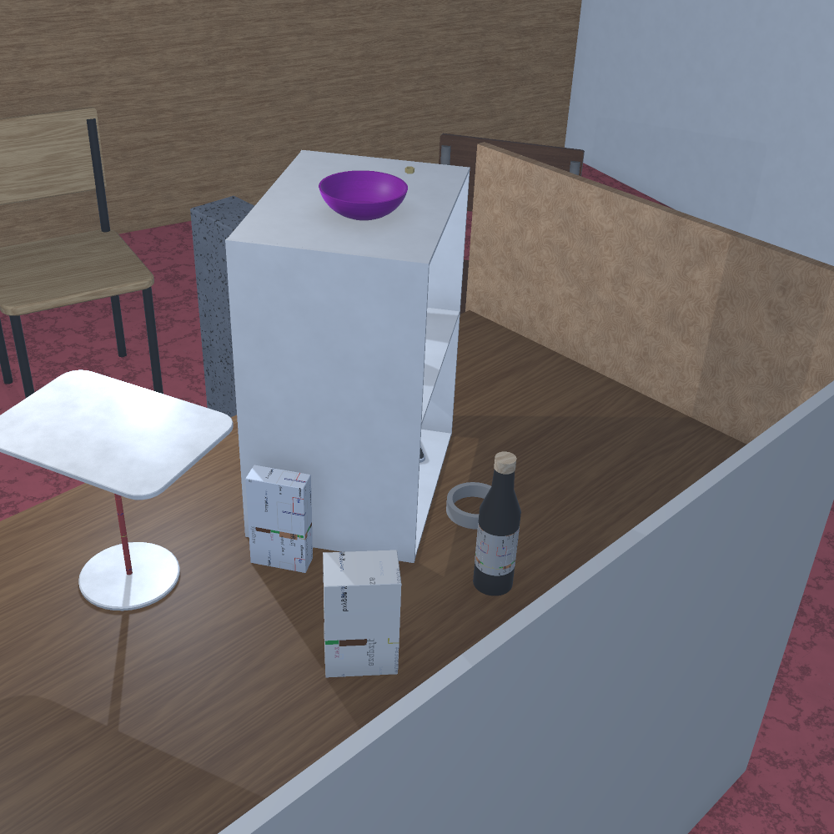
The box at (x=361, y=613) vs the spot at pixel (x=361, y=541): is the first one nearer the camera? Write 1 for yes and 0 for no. 1
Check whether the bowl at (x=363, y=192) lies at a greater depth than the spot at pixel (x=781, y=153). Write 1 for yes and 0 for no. 0
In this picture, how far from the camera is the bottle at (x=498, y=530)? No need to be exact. The depth is 149 cm.
